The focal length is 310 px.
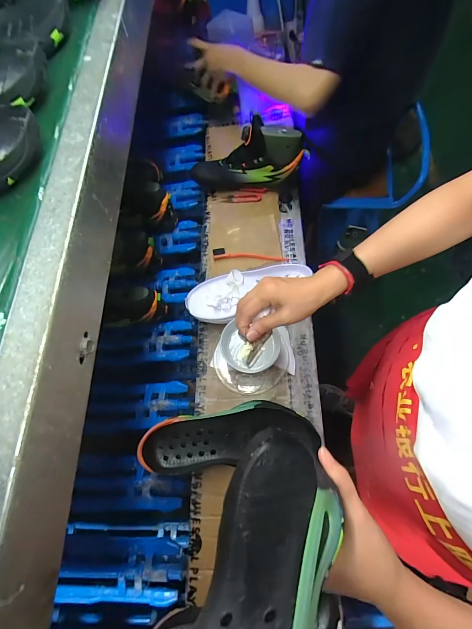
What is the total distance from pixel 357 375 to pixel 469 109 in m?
1.006

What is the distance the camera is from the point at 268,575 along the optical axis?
211 millimetres

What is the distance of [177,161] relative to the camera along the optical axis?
2.958 ft

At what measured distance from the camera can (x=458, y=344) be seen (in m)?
0.262

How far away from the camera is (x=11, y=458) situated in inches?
8.82

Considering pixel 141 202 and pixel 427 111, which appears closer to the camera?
pixel 141 202

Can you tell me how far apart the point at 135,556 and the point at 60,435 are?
424 mm

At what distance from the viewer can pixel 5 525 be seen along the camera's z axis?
212mm

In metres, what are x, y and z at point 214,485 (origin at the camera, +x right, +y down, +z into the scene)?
(-0.037, 0.295, 0.527)

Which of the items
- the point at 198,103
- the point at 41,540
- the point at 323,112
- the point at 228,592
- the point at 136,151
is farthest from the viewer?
the point at 198,103

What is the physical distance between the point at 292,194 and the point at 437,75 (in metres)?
0.607

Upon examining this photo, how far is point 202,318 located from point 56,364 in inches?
12.81

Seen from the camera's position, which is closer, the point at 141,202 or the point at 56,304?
the point at 56,304

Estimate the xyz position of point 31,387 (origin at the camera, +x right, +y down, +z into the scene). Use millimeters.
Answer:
(-160, 57, 243)

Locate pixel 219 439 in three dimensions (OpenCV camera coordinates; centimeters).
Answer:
(-2.6, 20.8, 50.7)

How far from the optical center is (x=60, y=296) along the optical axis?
279 mm

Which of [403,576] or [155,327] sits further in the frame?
[155,327]

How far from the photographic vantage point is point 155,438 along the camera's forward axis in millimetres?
504

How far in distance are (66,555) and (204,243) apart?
65.9 centimetres

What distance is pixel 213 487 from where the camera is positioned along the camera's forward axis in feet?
1.727

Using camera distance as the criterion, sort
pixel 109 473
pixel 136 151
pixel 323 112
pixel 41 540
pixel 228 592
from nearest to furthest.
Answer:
pixel 228 592
pixel 41 540
pixel 109 473
pixel 323 112
pixel 136 151

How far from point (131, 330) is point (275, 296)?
42.5 centimetres

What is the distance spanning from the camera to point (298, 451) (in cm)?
31.1
